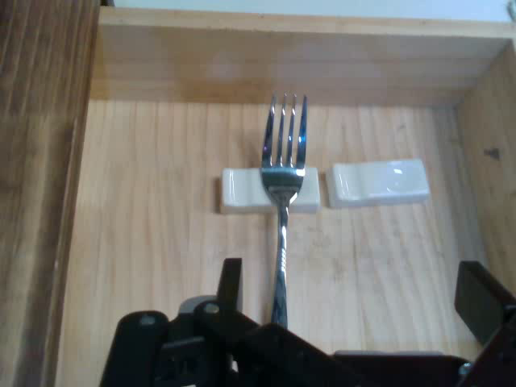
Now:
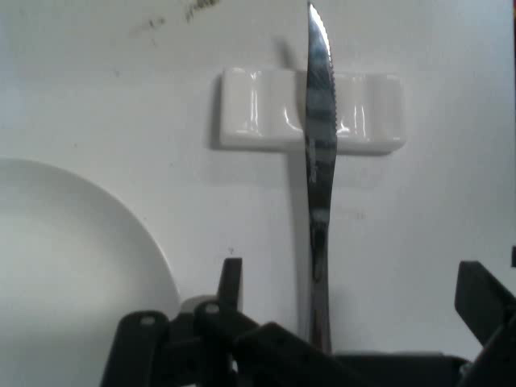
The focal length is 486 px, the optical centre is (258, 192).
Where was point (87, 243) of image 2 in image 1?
out of view
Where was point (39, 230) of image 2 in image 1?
out of view
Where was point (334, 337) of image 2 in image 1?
out of view
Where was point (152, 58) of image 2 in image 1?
out of view
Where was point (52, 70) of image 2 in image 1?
out of view
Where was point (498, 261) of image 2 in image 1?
out of view
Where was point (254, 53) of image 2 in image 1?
out of view
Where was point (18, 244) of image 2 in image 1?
out of view
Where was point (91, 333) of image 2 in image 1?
out of view
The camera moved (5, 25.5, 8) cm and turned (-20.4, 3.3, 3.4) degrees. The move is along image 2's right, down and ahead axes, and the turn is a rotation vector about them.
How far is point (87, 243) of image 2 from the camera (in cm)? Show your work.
Same point in image 1: out of view, so can't triangulate
Estimated depth ≈ 26.0 cm
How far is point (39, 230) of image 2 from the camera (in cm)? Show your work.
Same point in image 1: out of view, so can't triangulate
Estimated depth ≈ 25.9 cm
